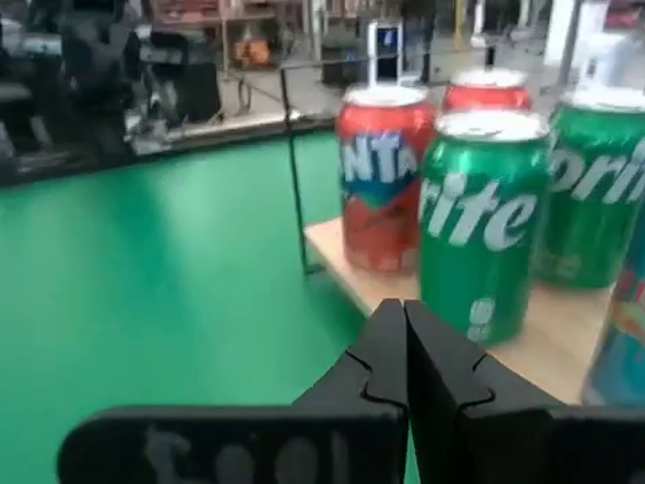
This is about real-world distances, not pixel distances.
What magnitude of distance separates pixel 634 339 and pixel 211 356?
260 millimetres

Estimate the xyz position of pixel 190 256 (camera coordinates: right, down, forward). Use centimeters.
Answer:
(-12.9, 1.4, 44.0)

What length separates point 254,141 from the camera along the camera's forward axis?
2.495 ft

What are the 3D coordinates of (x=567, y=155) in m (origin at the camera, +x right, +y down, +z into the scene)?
(0.140, -0.050, 0.237)

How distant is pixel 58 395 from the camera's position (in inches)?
11.68

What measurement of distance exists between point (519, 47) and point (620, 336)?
4892 millimetres

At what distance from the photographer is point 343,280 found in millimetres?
318

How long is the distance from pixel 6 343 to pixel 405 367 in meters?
0.376

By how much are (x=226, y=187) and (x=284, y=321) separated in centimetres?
29.5

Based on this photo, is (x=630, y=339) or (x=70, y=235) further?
(x=70, y=235)

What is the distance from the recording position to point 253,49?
4385mm

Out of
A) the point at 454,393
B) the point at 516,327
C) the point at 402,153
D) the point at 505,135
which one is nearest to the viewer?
the point at 454,393

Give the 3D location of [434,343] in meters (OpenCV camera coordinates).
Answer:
(0.021, 0.019, 0.078)

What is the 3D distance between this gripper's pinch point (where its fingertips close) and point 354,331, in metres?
0.229

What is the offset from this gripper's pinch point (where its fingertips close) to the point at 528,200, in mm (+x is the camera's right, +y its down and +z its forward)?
(73, -38, 82)

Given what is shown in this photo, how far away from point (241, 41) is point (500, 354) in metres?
4.660

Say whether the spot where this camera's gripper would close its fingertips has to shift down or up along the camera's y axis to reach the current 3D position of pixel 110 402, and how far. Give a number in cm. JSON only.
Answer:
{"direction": "down", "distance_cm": 8.4}

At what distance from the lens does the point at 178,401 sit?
0.937ft

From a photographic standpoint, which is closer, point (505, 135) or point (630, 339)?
point (630, 339)

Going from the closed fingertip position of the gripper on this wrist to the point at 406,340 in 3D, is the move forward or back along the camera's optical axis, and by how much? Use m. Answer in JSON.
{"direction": "back", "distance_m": 0.025}

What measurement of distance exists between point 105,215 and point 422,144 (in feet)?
1.358

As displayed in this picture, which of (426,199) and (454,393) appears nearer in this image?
(454,393)

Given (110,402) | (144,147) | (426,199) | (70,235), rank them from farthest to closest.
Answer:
(144,147) → (70,235) → (110,402) → (426,199)

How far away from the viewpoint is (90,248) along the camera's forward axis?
0.467m

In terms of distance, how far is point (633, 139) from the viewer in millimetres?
218

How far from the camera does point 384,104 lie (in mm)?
260

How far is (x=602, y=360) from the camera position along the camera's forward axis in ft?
0.591
